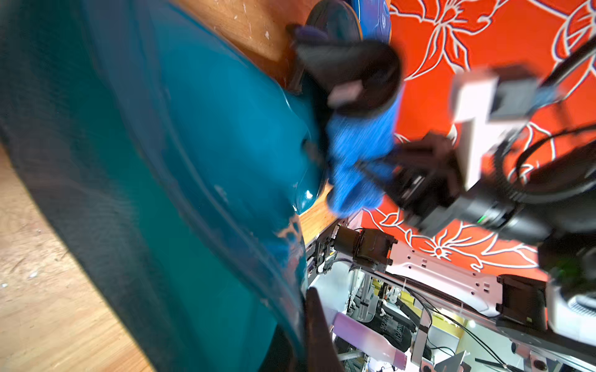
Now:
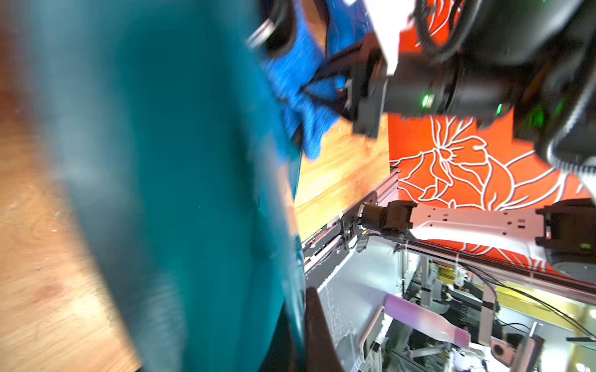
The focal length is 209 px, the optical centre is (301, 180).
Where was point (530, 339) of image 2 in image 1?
[459, 366]
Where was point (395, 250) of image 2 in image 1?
[350, 269]
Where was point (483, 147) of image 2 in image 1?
hidden
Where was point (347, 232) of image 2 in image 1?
[321, 254]
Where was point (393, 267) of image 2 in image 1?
[345, 285]
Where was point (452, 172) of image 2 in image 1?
hidden
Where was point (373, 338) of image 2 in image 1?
hidden
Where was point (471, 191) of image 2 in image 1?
hidden
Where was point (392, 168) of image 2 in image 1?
hidden
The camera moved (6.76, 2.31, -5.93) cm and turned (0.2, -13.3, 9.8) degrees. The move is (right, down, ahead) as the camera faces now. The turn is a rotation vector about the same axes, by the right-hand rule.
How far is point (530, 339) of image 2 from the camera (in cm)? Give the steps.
Match in image 1: (459, 366)
Lens distortion: small, but non-square pixels can throw off triangulation
Estimated depth: about 48.7 cm
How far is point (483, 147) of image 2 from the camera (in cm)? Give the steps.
Match in image 1: hidden, so can't triangulate
Estimated depth: about 60.5 cm
